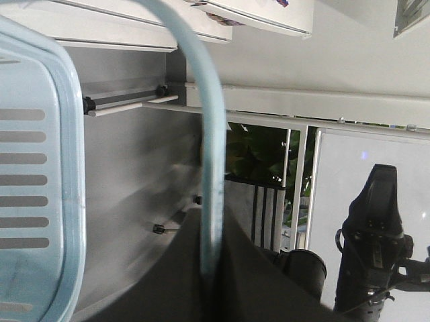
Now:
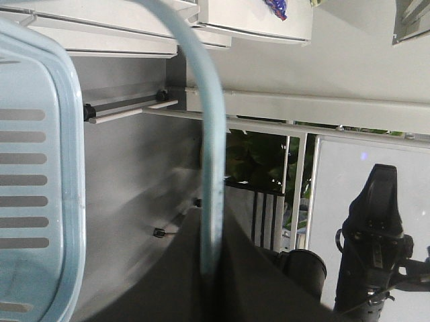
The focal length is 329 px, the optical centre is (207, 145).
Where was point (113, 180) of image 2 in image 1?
[113, 174]
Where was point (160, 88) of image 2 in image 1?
[160, 83]
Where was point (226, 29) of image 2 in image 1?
[227, 9]
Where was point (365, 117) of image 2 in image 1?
[366, 111]
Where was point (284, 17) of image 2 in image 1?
[286, 4]
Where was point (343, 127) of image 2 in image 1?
[344, 120]
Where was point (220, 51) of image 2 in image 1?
[220, 45]
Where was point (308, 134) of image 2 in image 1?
[309, 127]
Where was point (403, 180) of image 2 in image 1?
[405, 173]
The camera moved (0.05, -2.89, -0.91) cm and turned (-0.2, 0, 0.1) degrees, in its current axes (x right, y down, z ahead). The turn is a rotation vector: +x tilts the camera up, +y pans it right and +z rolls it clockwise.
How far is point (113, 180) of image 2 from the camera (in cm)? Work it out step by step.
Match in image 1: (113, 174)
Lens distortion: small
Without the rotation = (113, 174) rotated by (0.2, 0, -0.1) degrees = (113, 173)
Parallax in y = 173 - 180 = -7 px, too small to triangulate
Depth by eye ~ 138.7 cm
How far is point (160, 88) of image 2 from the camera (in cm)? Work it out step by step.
Match in image 1: (160, 83)
Lens distortion: small
Without the rotation = (160, 83) rotated by (0.2, 0, -0.1) degrees = (160, 82)
Parallax in y = 82 - 88 = -6 px, too small to triangulate
Depth by eye ~ 158.1 cm
